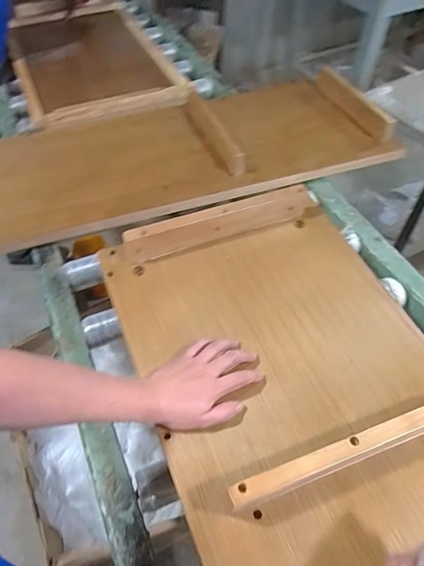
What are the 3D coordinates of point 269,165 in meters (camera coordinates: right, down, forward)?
(0.129, -0.275, 1.005)

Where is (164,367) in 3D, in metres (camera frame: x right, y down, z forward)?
(-0.064, 0.110, 0.533)

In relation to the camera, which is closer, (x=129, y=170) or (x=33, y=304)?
(x=129, y=170)

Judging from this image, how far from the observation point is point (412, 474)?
487 mm

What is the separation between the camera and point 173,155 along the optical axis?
1014 mm

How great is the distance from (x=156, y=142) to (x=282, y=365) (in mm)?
691

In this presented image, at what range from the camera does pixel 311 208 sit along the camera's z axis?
758 mm

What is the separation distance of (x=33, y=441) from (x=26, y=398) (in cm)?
73.6

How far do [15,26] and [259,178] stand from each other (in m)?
1.188

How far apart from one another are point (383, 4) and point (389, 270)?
181.8 cm

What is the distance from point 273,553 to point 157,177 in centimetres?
78.3

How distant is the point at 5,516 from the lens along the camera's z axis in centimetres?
112.2

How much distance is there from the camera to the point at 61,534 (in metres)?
0.830

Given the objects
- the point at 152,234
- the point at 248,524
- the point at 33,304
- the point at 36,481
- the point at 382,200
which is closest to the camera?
the point at 248,524

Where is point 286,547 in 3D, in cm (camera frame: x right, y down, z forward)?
(7.7, 28.1, 43.6)

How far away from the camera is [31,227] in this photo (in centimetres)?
85.5

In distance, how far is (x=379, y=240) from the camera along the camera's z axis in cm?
91.2

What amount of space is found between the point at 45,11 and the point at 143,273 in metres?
1.379

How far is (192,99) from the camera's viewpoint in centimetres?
120.0

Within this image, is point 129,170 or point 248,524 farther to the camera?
point 129,170

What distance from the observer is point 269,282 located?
66.6 cm

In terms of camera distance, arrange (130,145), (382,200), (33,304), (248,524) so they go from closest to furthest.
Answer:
(248,524)
(130,145)
(33,304)
(382,200)

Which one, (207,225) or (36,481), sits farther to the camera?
(36,481)
